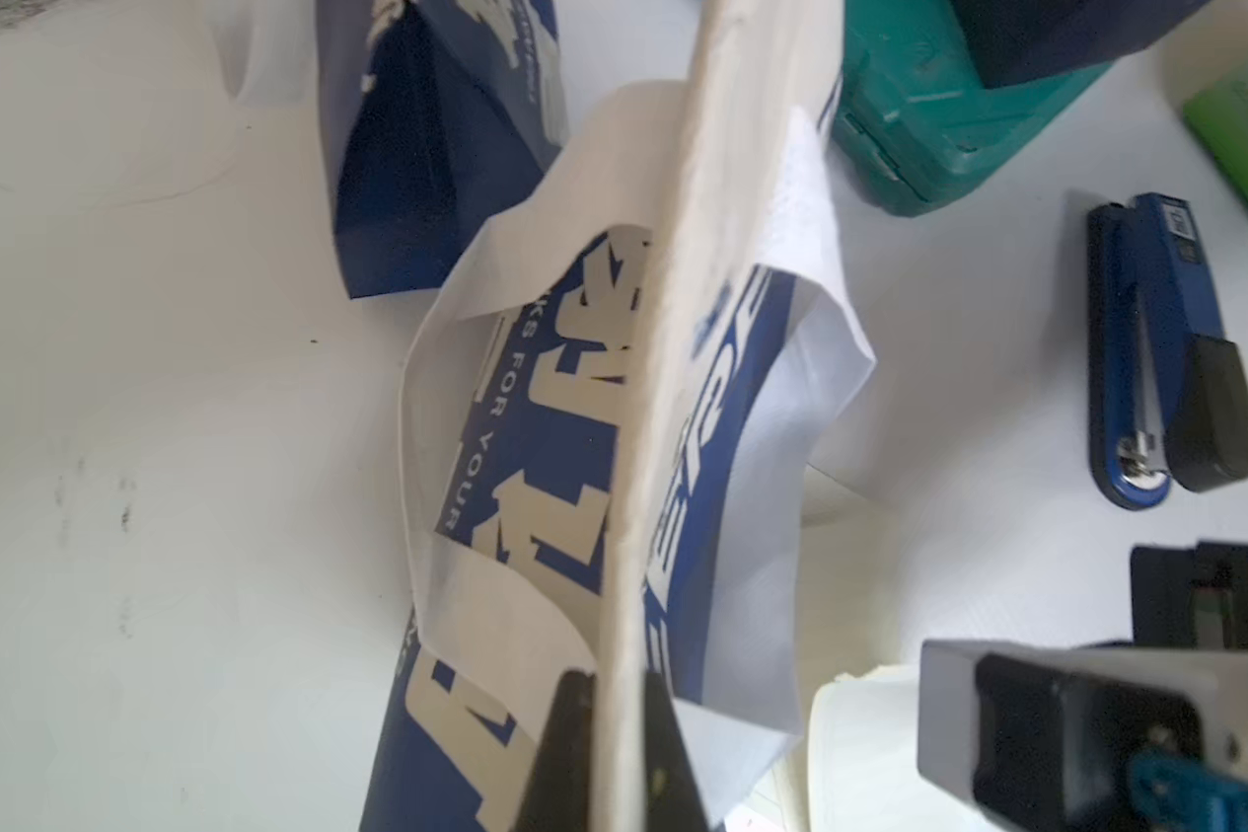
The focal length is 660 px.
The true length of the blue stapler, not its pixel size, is 15.2 cm.
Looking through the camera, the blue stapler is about 30.8 cm away.
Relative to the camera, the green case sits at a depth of 32.0 cm.
